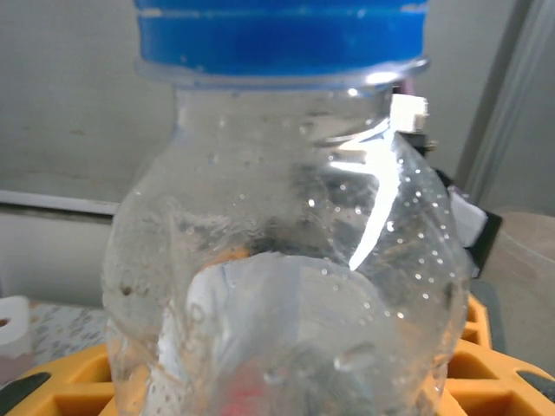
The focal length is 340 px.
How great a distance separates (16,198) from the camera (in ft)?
2.496

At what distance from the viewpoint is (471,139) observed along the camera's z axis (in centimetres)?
66.7

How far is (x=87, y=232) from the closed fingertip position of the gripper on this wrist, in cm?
85.4

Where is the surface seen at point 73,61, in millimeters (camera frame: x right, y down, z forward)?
(-382, -280, 644)

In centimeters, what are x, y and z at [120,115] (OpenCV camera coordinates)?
(-30.9, -18.7, 68.6)

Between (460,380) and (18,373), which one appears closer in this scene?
(460,380)

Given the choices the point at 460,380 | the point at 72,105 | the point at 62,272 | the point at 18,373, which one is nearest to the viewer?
the point at 460,380

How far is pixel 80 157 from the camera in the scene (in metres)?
0.723

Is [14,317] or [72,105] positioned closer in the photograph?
[14,317]

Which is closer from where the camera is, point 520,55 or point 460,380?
point 460,380

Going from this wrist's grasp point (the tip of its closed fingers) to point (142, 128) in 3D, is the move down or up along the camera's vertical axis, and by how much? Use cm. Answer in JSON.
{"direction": "up", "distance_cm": 19.8}

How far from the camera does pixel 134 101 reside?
0.674 metres

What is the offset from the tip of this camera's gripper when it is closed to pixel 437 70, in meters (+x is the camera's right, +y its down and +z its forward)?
(0.296, -0.286, 0.523)

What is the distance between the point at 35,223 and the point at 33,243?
5.9cm

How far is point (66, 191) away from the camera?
0.757 metres

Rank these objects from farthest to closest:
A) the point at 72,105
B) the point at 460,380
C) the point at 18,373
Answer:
the point at 72,105 > the point at 18,373 > the point at 460,380

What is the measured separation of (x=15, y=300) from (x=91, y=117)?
37.6cm

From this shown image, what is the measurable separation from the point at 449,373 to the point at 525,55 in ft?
2.314

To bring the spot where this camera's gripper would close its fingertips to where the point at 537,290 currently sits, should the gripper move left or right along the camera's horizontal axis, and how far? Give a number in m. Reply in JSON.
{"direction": "right", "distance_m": 0.438}

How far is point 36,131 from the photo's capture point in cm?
69.9

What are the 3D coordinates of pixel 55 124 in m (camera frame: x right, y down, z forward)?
(-0.448, -0.172, 0.693)

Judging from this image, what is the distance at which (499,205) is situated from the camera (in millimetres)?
713

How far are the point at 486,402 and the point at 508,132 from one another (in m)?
0.729

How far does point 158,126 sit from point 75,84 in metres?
0.173

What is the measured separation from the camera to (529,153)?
0.665 metres

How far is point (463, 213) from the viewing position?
0.399 meters

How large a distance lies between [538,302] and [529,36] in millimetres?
443
